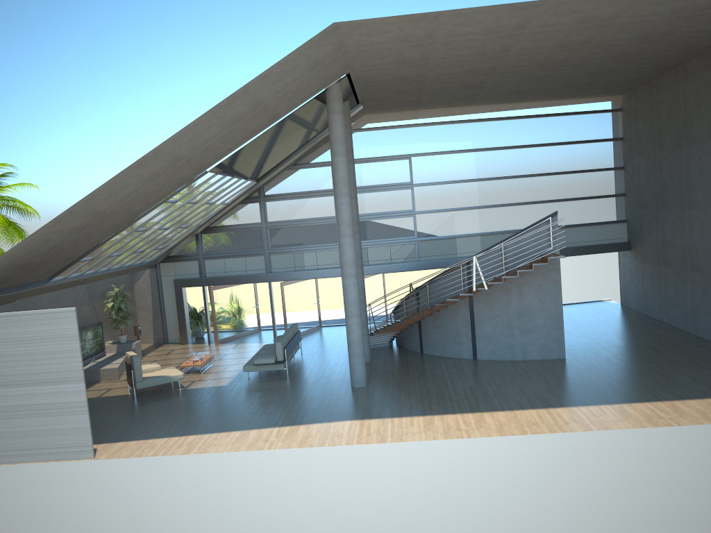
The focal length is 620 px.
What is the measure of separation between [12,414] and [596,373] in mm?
11871

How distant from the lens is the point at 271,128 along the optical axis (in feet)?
45.4

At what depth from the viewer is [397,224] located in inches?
795

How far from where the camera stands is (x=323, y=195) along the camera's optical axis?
2020 cm

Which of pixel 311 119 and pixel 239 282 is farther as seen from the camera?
pixel 239 282

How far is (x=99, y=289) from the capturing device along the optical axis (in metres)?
19.5

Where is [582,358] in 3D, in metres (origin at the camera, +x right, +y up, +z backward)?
(5.54, -2.25, -15.06)

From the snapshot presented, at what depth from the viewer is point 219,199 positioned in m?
17.8

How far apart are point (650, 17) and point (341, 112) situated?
20.8ft

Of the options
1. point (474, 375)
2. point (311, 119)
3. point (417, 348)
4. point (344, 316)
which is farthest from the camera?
point (344, 316)

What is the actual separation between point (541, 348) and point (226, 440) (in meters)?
8.02

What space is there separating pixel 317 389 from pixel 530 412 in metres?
5.00

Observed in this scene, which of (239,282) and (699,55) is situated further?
(239,282)

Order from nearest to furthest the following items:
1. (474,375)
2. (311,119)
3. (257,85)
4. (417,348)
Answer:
(257,85)
(474,375)
(311,119)
(417,348)

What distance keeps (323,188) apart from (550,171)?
7.56 meters

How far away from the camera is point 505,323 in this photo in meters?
15.4

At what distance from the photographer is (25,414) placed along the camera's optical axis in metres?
11.1

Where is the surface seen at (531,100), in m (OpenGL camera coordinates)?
(5.67, 5.33, -19.82)

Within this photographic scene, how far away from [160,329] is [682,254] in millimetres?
16834

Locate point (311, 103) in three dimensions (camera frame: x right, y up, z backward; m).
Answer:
(-1.00, 3.70, -13.98)

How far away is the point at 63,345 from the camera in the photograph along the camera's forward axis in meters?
10.9

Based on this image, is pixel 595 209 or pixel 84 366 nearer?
pixel 84 366

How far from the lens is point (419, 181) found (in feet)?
65.9
